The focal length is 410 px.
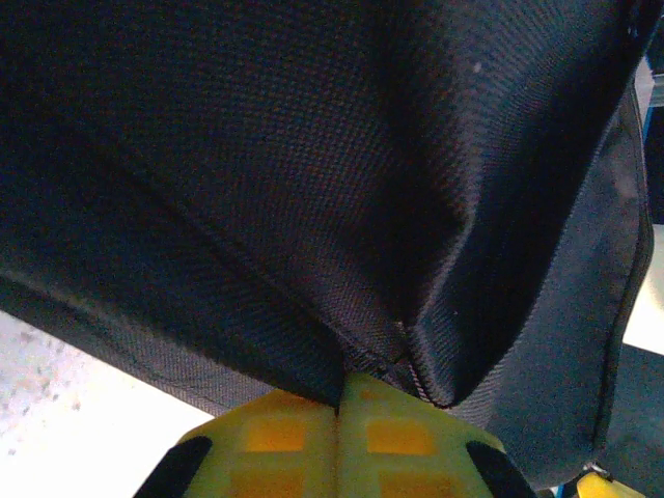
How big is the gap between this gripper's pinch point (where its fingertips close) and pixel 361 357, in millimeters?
12

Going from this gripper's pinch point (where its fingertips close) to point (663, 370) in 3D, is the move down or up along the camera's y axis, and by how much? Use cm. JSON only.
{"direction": "down", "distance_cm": 14.9}

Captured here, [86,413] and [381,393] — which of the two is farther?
[86,413]

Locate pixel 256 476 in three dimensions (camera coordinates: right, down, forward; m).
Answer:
(-0.011, 0.033, 0.058)

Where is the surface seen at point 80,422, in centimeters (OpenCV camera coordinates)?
(-8.7, 6.0, 13.8)

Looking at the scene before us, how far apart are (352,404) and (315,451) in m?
0.016

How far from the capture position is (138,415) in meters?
0.151

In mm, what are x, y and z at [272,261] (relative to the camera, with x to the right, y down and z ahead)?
(-13, 3, 88)

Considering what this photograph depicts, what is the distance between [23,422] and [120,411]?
0.029 meters

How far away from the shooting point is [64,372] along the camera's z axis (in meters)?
0.132

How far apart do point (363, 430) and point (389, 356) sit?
1.52 inches

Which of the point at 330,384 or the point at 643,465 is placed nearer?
the point at 330,384

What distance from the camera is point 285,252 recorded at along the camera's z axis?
8.9 centimetres

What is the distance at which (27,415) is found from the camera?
12.7 centimetres

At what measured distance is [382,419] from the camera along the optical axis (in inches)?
2.76

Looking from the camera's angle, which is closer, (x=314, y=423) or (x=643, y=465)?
(x=314, y=423)

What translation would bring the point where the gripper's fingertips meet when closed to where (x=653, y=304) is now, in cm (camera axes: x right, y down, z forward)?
(31.7, 2.1, 30.3)

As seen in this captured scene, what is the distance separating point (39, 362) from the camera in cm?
12.7

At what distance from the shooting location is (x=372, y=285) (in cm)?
9.7

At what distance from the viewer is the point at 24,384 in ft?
0.410

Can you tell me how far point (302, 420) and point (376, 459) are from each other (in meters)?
0.016

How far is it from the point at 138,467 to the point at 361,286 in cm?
12.5

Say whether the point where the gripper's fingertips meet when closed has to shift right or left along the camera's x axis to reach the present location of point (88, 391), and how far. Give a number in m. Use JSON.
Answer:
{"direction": "left", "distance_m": 0.085}

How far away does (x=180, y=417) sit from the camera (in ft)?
0.534

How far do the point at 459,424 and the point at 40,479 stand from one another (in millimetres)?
142

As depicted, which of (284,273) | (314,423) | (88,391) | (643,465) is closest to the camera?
(314,423)

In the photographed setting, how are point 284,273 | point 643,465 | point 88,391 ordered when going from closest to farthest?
point 284,273
point 88,391
point 643,465
